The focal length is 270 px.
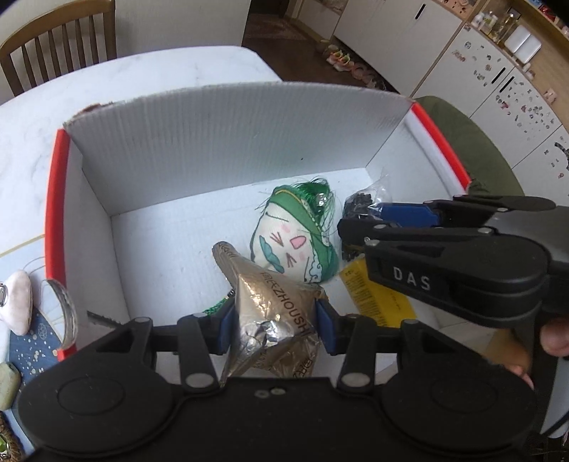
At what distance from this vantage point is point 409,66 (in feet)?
4.51

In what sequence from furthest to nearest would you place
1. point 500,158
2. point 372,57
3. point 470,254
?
point 372,57 → point 500,158 → point 470,254

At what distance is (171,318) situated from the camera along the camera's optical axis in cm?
17.9

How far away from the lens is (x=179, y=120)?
14.5 centimetres

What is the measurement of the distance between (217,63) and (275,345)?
0.38 meters

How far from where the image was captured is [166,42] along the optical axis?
779 mm

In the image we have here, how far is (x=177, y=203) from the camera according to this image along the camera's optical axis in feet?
0.71

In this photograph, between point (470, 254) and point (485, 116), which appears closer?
point (470, 254)

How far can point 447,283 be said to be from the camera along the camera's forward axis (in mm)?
81

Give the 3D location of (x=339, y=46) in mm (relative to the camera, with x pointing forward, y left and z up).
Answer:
(1809, -524, 1723)

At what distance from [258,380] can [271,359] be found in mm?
64

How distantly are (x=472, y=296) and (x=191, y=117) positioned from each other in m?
0.17

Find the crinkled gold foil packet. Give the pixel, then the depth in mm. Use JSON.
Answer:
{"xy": [274, 302], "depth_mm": 133}

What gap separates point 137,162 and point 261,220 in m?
0.10

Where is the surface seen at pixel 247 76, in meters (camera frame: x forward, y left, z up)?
(0.315, 0.044, 0.230)

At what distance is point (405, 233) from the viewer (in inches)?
4.75

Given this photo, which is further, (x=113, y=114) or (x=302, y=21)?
(x=302, y=21)

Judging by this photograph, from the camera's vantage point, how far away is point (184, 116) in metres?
0.14
